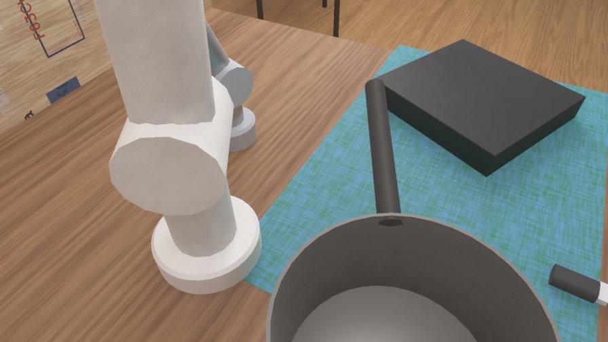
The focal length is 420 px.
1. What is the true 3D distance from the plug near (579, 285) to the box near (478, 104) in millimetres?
roughly 277 millimetres
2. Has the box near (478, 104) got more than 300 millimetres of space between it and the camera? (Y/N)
Y
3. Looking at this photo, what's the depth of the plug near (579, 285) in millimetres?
roughly 418 millimetres
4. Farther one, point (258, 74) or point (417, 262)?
point (258, 74)
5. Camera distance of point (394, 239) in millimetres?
roughly 379 millimetres
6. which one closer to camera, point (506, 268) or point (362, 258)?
point (506, 268)
